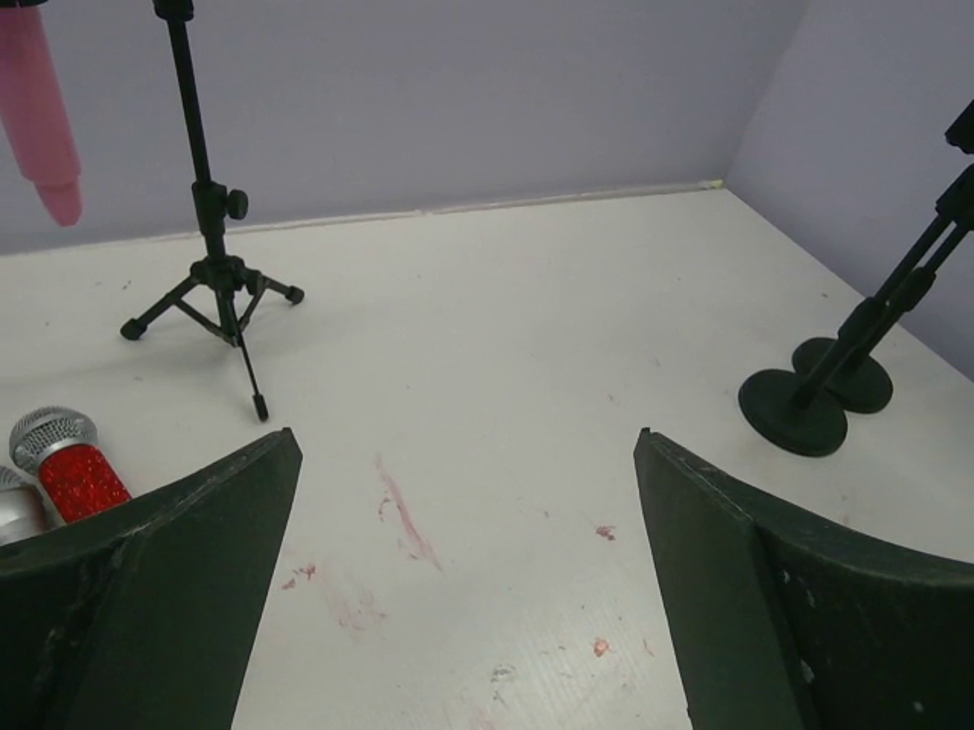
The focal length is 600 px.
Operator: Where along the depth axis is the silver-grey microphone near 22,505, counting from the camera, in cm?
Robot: approximately 37.3 centimetres
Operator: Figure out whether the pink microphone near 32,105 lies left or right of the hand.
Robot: left
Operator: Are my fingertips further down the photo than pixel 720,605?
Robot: no
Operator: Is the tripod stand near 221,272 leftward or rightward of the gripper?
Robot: left
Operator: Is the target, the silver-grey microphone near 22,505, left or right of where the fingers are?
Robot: left
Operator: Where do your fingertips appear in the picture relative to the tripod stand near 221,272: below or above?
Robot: below
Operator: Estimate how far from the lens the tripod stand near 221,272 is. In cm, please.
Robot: approximately 47.3 centimetres
